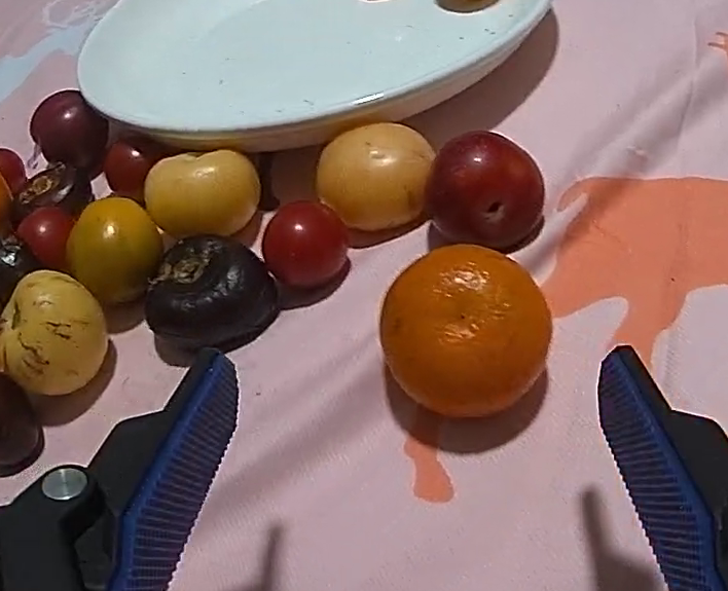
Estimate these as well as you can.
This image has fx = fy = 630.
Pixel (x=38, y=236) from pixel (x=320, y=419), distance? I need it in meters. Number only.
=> 0.136
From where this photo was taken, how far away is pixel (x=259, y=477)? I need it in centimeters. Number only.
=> 17.0
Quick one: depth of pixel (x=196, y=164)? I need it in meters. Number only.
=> 0.220
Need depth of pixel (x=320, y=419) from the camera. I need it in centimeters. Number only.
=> 17.8
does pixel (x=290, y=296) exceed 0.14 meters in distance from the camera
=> Yes
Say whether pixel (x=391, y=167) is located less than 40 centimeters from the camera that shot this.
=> Yes
